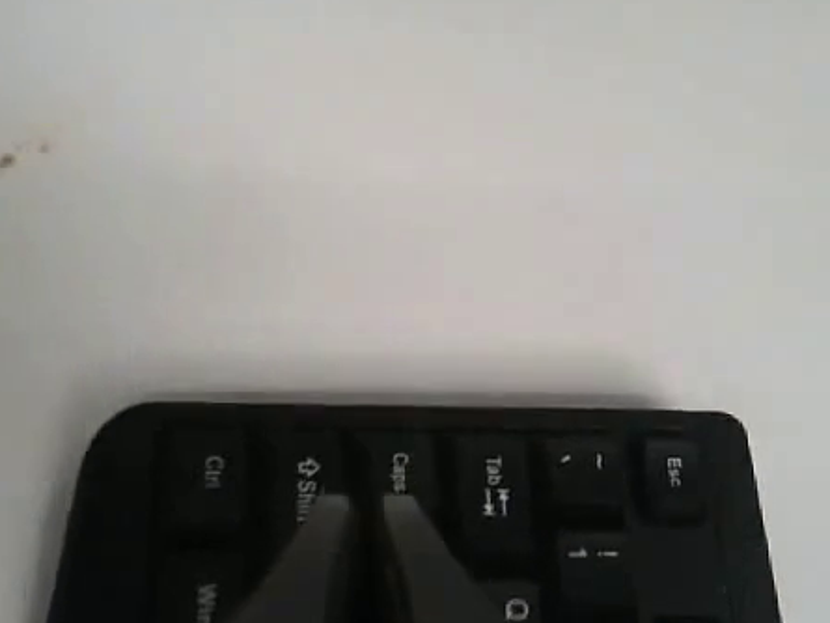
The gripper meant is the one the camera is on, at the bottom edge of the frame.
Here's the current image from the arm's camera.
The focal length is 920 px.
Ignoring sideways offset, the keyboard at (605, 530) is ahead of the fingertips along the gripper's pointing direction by 5.8 cm.
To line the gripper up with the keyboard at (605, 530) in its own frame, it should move 4.9 cm to the right and 2.3 cm down.
